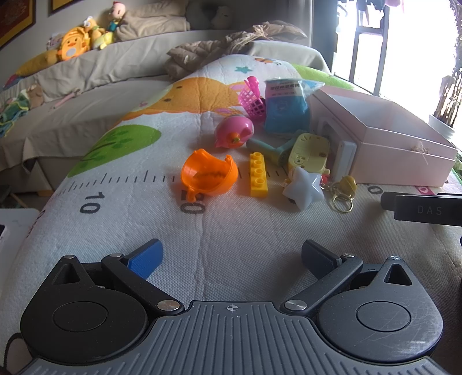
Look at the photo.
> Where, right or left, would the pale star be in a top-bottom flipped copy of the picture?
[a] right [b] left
[a]
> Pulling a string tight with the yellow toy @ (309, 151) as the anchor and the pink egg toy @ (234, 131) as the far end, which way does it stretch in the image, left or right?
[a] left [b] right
[a]
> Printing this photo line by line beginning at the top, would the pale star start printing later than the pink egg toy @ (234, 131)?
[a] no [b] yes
[b]
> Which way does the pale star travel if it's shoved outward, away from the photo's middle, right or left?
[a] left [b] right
[b]
